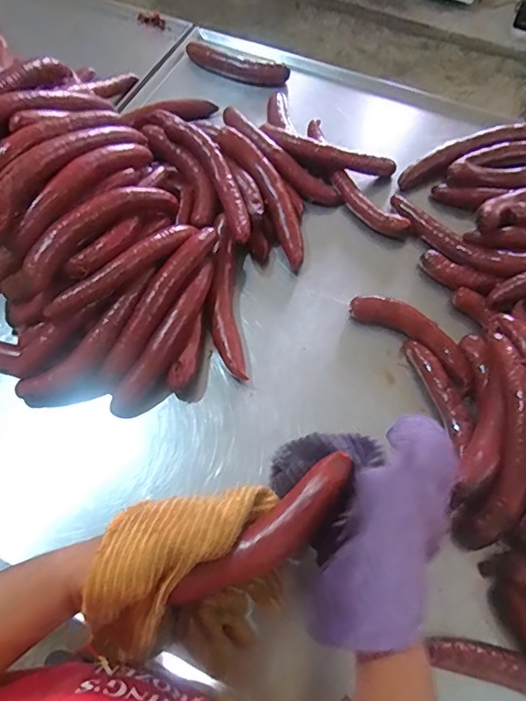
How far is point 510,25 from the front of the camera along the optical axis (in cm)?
228.7

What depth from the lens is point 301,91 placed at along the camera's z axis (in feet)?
3.436

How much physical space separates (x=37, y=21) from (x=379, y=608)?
1387 mm

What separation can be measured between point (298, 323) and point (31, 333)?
1.295ft

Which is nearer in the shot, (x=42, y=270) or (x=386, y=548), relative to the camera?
(x=386, y=548)

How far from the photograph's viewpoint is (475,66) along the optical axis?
2.213 m

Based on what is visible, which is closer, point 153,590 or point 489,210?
point 153,590

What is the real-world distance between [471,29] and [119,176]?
7.431 feet

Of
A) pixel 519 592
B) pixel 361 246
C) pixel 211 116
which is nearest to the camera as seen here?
pixel 519 592

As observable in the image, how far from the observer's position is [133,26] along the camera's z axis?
1.124 meters

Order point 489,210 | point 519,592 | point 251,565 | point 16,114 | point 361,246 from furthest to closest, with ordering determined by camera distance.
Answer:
point 361,246
point 489,210
point 16,114
point 519,592
point 251,565

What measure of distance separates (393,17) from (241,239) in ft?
7.199

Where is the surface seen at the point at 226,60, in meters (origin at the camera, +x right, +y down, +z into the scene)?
(-0.075, -0.595, 1.016)

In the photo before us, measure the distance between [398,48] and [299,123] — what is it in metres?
1.631

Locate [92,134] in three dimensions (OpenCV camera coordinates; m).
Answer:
(-0.241, -0.307, 0.702)

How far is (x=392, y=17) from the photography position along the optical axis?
2.337m

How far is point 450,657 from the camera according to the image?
556 millimetres

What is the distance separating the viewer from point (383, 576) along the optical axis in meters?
0.359

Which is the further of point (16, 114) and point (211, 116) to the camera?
point (211, 116)

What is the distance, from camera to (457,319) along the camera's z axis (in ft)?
2.583

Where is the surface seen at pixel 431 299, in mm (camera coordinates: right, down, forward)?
(275, -83, 808)

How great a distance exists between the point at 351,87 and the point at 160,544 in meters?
1.022

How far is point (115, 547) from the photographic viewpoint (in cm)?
38.3
